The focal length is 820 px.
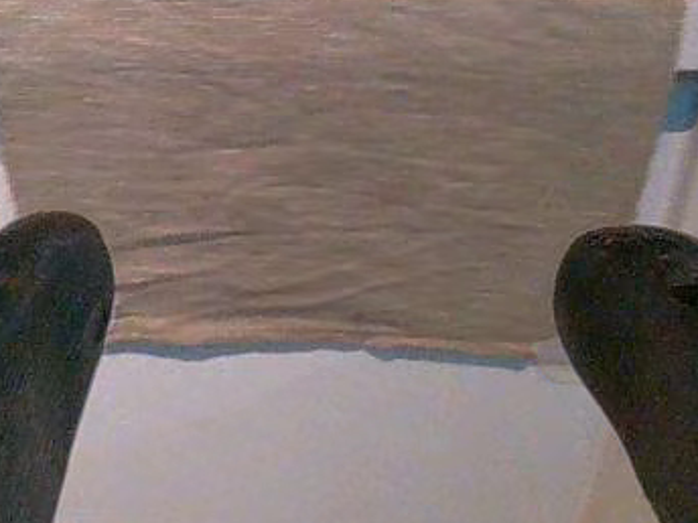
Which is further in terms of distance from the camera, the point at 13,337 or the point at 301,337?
the point at 301,337

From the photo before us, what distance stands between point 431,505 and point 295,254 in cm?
21.2

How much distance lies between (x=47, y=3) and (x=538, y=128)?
240 millimetres

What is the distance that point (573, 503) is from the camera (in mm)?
552

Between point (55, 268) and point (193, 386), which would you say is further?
point (193, 386)

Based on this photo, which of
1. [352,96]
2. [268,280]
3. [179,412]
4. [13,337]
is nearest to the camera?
[13,337]

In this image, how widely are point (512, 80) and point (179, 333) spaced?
229 millimetres

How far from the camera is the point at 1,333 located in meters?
0.068

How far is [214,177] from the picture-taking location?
0.413 m

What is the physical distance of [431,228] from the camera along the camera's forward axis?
0.434 m

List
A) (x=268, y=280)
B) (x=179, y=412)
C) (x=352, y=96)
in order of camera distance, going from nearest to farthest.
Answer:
(x=352, y=96) → (x=268, y=280) → (x=179, y=412)

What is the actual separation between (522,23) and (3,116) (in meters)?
0.252

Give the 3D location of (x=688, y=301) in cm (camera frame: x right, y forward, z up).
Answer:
(3.2, 8.2, -0.4)

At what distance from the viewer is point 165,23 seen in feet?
1.208

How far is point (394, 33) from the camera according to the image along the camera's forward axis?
0.377m

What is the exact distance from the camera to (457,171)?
416 mm

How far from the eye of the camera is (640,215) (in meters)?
0.442

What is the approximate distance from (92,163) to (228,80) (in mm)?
83

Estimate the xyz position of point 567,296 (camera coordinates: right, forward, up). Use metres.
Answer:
(0.027, 0.106, -0.004)

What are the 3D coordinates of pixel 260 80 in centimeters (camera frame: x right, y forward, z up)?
(-4.2, 38.5, 8.6)

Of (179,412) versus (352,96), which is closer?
(352,96)

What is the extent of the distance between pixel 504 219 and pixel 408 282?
2.42 inches

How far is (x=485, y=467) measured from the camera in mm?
535
